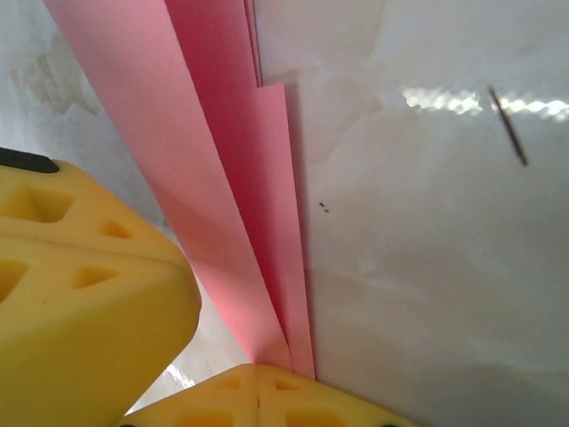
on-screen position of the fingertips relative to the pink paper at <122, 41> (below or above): Below
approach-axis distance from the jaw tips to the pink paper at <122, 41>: 2.6 cm
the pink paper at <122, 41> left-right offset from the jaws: Left: 3.1 cm
